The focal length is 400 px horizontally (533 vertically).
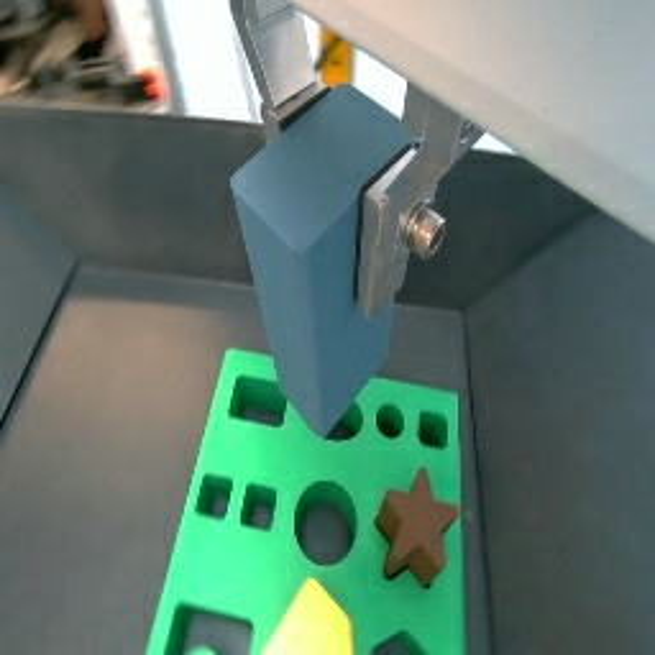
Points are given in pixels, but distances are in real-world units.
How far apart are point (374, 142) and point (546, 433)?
318 mm

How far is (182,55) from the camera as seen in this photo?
0.439 meters

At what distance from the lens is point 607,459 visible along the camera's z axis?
313mm

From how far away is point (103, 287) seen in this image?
493 mm

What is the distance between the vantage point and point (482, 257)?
443 mm

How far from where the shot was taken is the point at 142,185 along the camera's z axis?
17.22 inches

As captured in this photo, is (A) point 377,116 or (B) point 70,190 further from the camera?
(B) point 70,190

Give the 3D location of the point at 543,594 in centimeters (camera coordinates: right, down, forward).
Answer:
(17.9, 16.1, 31.6)

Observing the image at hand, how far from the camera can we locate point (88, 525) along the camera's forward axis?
0.373 metres

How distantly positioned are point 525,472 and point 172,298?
1.343ft

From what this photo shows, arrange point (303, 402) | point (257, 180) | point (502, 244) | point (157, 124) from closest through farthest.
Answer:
point (257, 180), point (303, 402), point (157, 124), point (502, 244)

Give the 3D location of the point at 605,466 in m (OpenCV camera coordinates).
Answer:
(0.226, 0.083, 0.313)

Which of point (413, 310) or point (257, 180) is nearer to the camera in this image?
point (257, 180)

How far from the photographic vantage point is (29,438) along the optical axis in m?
0.408

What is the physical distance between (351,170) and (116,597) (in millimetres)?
363

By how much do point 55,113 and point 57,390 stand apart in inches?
8.53

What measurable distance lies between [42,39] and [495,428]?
7.422 ft

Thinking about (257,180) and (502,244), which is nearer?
(257,180)

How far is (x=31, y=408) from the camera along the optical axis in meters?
0.423

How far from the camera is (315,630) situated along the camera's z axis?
25.3 centimetres

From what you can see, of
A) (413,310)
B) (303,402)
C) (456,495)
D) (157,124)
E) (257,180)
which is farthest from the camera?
(413,310)

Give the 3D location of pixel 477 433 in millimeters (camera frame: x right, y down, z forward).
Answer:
(162, 82, 411)

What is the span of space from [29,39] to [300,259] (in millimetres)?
2300
